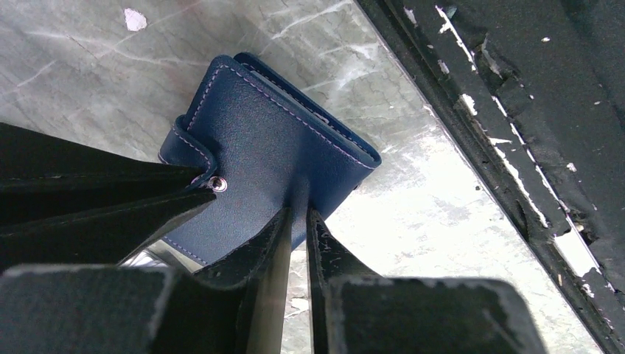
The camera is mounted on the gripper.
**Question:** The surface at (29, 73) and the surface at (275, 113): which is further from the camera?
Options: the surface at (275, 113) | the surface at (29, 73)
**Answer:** the surface at (29, 73)

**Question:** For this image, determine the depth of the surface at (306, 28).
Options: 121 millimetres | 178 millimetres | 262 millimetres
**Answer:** 121 millimetres

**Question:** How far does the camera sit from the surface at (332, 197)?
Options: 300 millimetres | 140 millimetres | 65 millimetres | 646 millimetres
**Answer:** 140 millimetres

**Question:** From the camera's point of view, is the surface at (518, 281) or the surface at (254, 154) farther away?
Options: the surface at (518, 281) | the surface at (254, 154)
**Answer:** the surface at (518, 281)

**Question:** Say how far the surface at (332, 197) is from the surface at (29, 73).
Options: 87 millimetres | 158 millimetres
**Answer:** 158 millimetres

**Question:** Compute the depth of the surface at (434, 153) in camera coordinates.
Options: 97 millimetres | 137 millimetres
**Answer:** 137 millimetres

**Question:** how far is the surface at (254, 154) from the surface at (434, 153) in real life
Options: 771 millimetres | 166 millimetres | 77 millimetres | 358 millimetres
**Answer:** 77 millimetres

